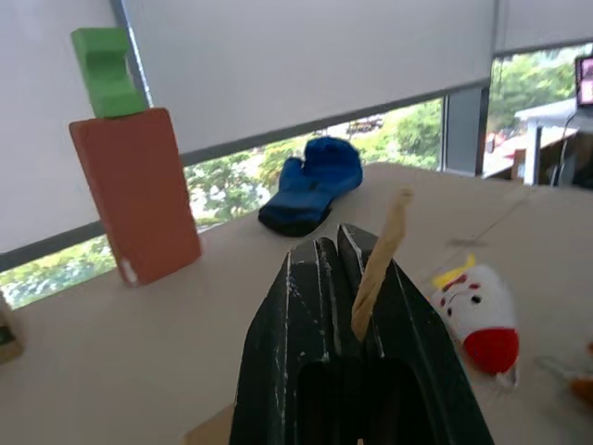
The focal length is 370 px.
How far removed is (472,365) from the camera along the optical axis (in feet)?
1.046

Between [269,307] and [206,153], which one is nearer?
[269,307]

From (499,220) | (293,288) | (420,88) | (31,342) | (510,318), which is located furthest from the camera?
(420,88)

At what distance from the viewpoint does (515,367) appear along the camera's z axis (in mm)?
307

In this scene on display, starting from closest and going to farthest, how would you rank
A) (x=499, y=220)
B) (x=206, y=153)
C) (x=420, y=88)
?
(x=499, y=220)
(x=206, y=153)
(x=420, y=88)

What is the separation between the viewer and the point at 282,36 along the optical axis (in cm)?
82.9

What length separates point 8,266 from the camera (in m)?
0.639

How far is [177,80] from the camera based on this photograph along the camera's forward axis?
28.07 inches

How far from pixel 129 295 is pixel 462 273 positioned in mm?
428

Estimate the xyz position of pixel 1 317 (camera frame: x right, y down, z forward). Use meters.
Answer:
(-0.329, 0.107, 0.401)

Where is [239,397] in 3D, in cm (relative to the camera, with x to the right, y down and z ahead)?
(-0.9, 2.8, 5.8)

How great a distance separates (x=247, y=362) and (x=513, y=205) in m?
0.657

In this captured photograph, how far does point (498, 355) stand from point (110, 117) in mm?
488

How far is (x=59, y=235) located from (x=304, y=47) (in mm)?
662

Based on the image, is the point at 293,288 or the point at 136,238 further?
the point at 136,238

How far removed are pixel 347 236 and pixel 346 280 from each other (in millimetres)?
12

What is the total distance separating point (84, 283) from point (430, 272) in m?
0.500

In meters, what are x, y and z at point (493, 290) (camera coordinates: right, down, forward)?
(0.178, 0.063, 0.334)

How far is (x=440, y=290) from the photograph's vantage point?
0.379m

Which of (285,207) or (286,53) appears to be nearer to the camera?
(285,207)

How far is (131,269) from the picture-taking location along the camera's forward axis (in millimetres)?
514

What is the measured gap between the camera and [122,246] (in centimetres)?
49.6

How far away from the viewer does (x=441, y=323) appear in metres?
0.064
